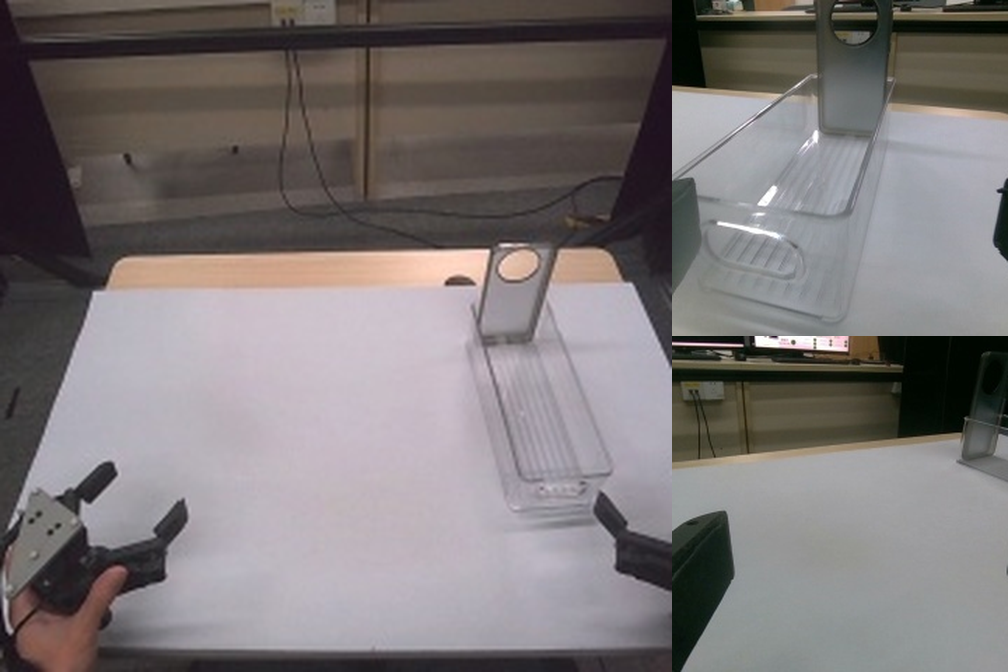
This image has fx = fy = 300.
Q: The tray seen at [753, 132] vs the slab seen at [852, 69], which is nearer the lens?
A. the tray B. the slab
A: A
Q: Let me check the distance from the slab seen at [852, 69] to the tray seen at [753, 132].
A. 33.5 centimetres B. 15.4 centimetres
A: B
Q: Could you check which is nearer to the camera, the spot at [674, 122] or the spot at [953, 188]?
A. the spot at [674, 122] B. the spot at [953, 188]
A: B
